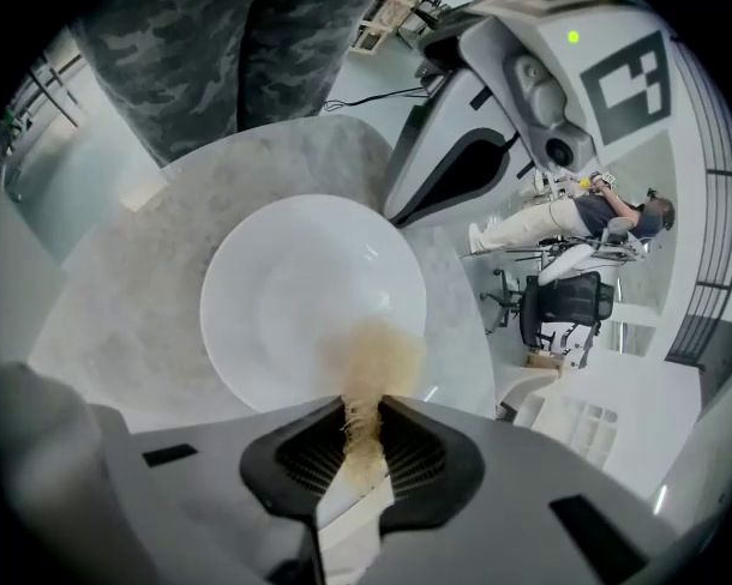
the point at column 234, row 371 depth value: 10 cm
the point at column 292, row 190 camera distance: 11 cm
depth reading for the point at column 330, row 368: 13 cm
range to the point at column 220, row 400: 9 cm
